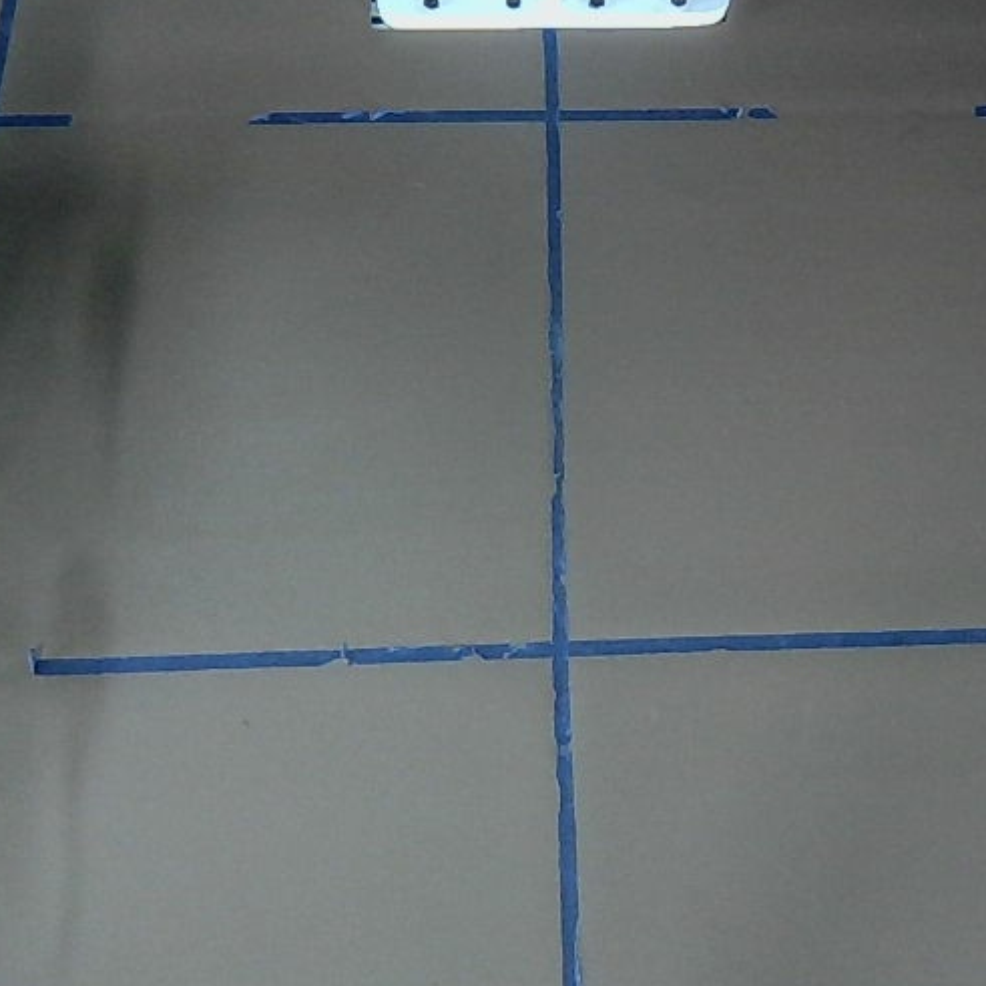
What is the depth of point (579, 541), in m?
0.865
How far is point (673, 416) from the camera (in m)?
0.898
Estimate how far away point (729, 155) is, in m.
0.990
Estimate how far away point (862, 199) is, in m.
0.975
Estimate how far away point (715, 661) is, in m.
0.835
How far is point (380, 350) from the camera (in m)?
0.912
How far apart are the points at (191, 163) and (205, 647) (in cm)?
35.4
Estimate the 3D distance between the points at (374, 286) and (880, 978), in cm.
53.9
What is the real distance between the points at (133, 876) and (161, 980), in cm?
6.0
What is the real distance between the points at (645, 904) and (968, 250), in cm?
49.4
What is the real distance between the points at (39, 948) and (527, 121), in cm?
61.6
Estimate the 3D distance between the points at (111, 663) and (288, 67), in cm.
45.2
